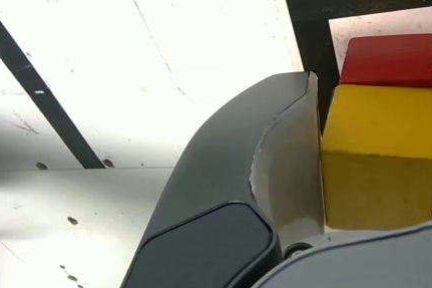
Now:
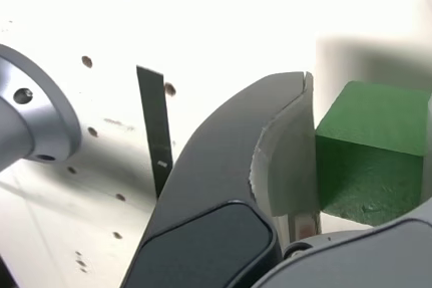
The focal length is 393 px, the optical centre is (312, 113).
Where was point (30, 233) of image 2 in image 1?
[15, 267]
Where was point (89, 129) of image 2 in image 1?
out of view
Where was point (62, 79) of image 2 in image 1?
out of view
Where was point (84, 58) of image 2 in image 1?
out of view
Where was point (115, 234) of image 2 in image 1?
[70, 219]
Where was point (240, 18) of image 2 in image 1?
out of view
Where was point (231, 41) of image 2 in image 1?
out of view
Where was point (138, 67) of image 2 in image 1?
out of view
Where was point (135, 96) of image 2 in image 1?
out of view
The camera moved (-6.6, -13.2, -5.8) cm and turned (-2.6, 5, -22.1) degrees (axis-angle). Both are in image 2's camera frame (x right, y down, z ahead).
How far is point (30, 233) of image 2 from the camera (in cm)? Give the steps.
Match in image 1: (15, 267)
Lens distortion: small
Without the rotation = (15, 267) rotated by (2.6, -5, 22.1) degrees = (-75, 121)
Disparity in y = 121 - 233 = -112 px
Pixels from centre = 121 - 113 = 8 px
Depth = (focal length · move down - pixels from centre · move ahead) / disparity = (393 · (-13.2) - 8 · (-5.8)) / (-112) = (-5187.6 - (-46.4)) / (-112) = -5141.2 / (-112) = 45.9 cm
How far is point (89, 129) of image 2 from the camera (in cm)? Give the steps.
Match in image 1: out of view, so can't triangulate
Estimated depth ≈ 30.1 cm
